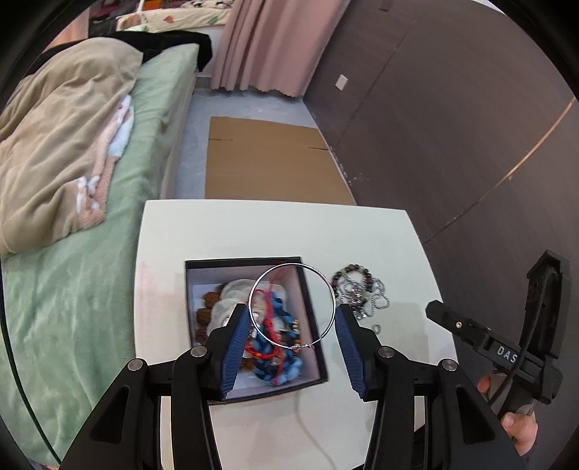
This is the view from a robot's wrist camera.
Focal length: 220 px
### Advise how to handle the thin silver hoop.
Grip lightly to avoid bending it.

### Based on this photo, what's the distance between the black box located at [311, 315] and the spot at pixel [405, 77] (cm)?
100.5 cm

### Camera-wise, the white table located at [253, 228] or the spot at pixel [307, 415], which is closer?
The closer one is the spot at pixel [307, 415].

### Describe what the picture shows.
A black gripper holds a thin silver hoop over an open box of beaded jewelry on a white table, with more jewelry beside the box, a bed to the left and a hand at the lower right.

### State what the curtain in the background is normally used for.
It is normally used to cover a window or opening and block light or views.

